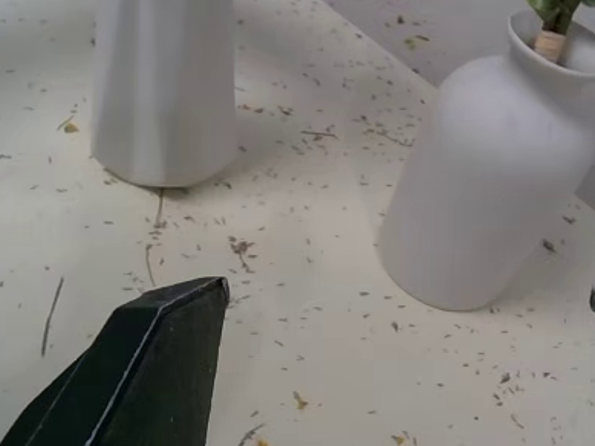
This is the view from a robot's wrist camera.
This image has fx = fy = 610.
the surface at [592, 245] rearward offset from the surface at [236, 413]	4.5 in
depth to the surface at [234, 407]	10.3 in
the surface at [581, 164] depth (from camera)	10.0 in
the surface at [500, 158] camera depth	9.8 in
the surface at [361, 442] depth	10.3 in
